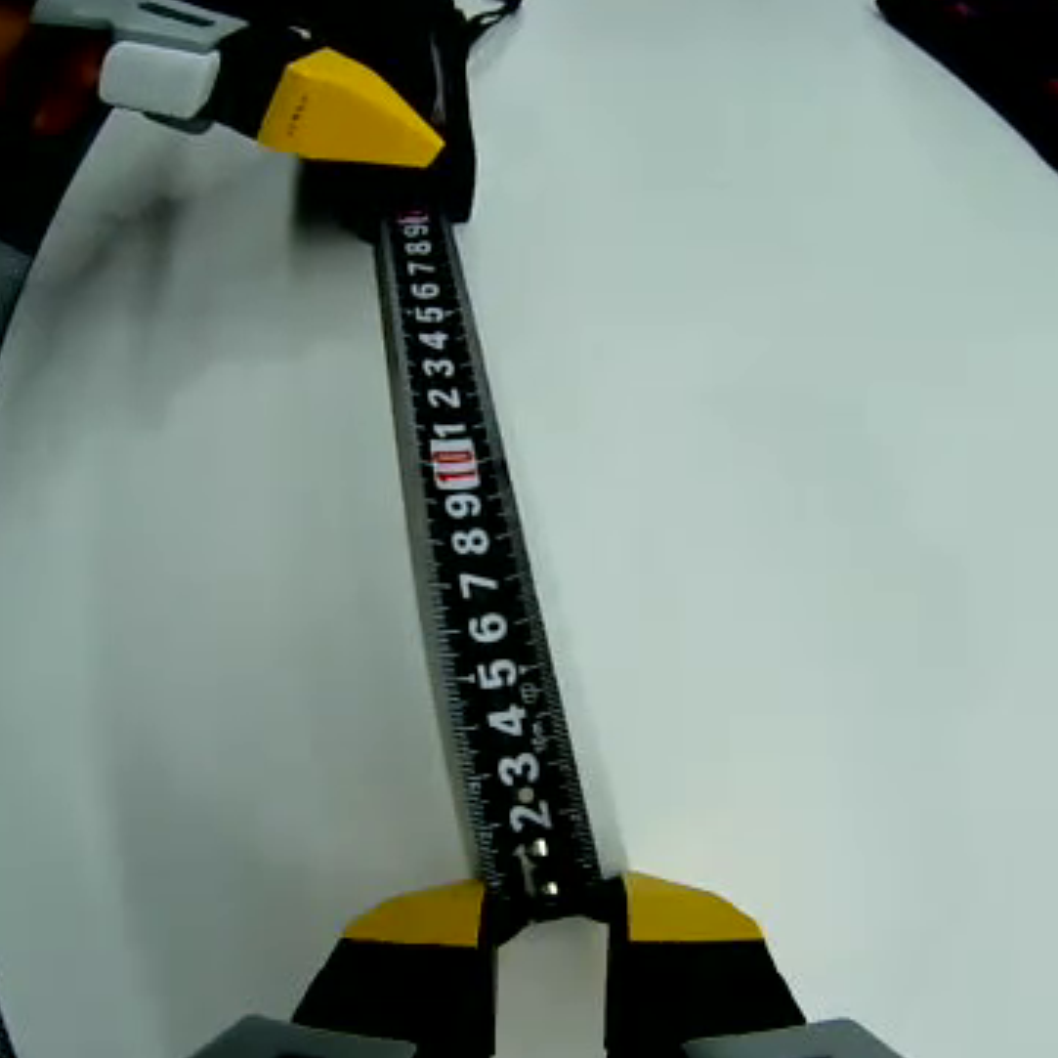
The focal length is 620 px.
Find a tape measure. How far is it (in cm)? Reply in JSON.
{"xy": [490, 657], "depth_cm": 12.0}
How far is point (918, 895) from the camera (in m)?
0.12
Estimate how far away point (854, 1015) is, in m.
0.11
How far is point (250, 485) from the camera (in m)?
0.15
